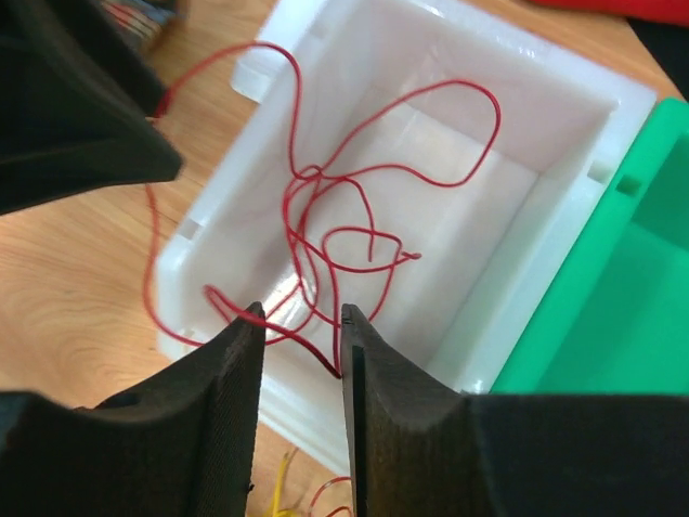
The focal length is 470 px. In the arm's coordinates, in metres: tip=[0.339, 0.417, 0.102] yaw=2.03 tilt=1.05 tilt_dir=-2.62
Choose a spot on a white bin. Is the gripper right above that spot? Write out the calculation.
White bin: pixel (491, 230)
Where the gripper would land: (330, 323)
Gap right in the picture ≈ 0.080 m
Gap up in the picture ≈ 0.045 m
Picture right, in the arm's axes = (cos(yaw), sin(yaw)) = (cos(2.03), sin(2.03)) = (-0.443, 0.896)
Picture up, in the arm's axes = (-sin(yaw), cos(yaw)) = (-0.896, -0.443)
Move = gap right × picture right + gap up × picture up = 0.080 × (-0.443, 0.896) + 0.045 × (-0.896, -0.443) = (-0.076, 0.052) m
Goal = tip + move = (0.339, 0.417) + (-0.076, 0.052) = (0.263, 0.469) m
Distance to move = √((-0.076)² + 0.052²) = 0.092 m
Lined up (within 0.02 m)? 0.092 ≥ 0.02, so no
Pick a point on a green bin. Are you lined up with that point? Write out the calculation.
Green bin: pixel (660, 317)
Where the gripper would land: (330, 323)
Gap right in the picture ≈ 0.155 m
Gap up in the picture ≈ 0.002 m
Picture right, in the arm's axes = (cos(yaw), sin(yaw)) = (cos(2.03), sin(2.03)) = (-0.443, 0.896)
Picture up, in the arm's axes = (-sin(yaw), cos(yaw)) = (-0.896, -0.443)
Move = gap right × picture right + gap up × picture up = 0.155 × (-0.443, 0.896) + 0.002 × (-0.896, -0.443) = (-0.070, 0.138) m
Goal = tip + move = (0.339, 0.417) + (-0.070, 0.138) = (0.269, 0.555) m
Distance to move = √((-0.070)² + 0.138²) = 0.155 m
Lined up (within 0.02 m)? 0.155 ≥ 0.02, so no
